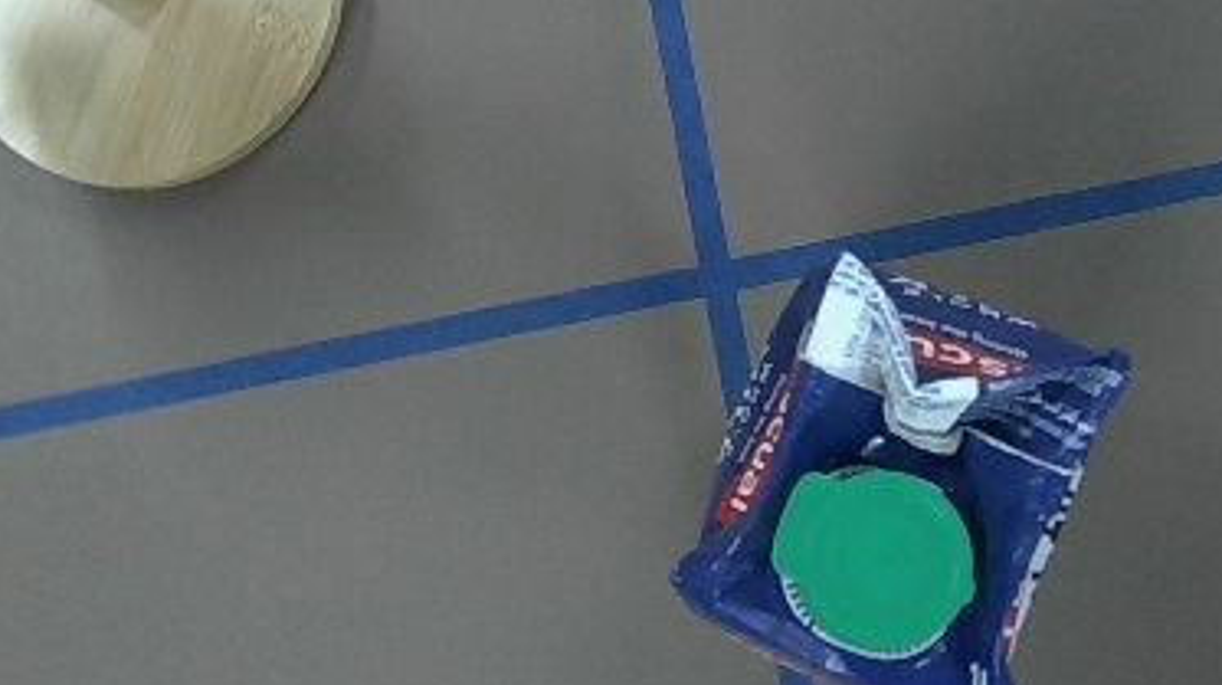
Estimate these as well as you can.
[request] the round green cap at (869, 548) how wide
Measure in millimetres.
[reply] About 34 mm
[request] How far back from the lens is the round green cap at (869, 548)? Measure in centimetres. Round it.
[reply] About 26 cm
